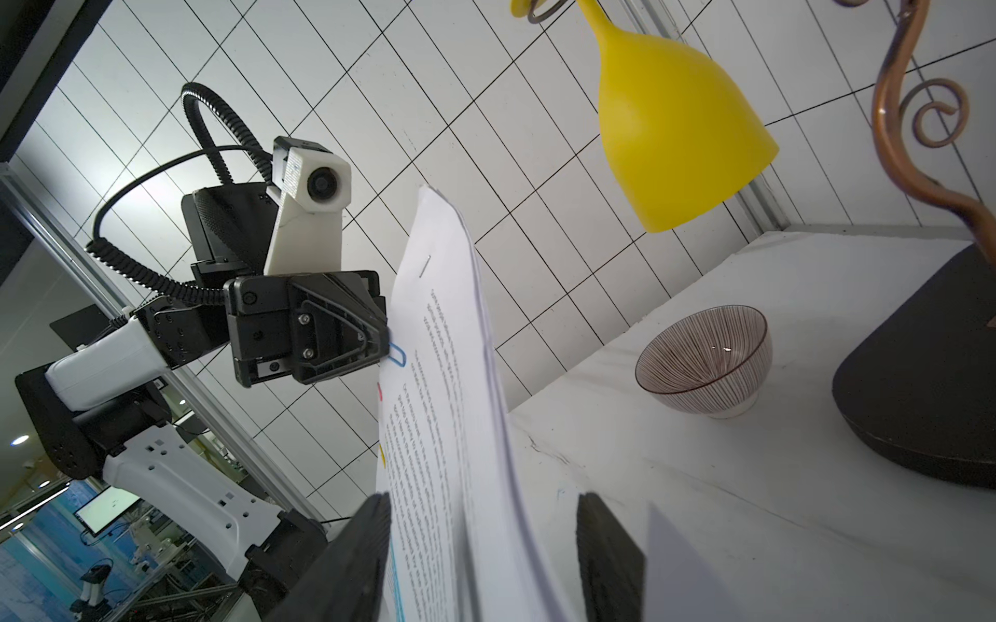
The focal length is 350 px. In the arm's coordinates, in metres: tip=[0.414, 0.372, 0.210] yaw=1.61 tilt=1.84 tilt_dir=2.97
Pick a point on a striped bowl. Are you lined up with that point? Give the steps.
Striped bowl: at (703, 366)
Spot straight below the gripper: (492, 517)
Offset right in the image ≈ 0.157 m
Offset up in the image ≈ 0.255 m
Image right, in the arm's axes = (cos(yaw), sin(yaw)) = (cos(1.61), sin(1.61)) = (-0.039, 0.999)
Image up, in the arm's axes = (-sin(yaw), cos(yaw)) = (-0.999, -0.039)
Move = offset right × image right + offset up × image up = 0.157 × (-0.039, 0.999) + 0.255 × (-0.999, -0.039) = (-0.261, 0.147) m
Goal = tip + move = (0.414, 0.372) + (-0.261, 0.147) = (0.153, 0.519) m
Distance to move = √((-0.261)² + 0.147²) = 0.300 m
Lined up (within 0.02 m)? 0.300 ≥ 0.02, so no
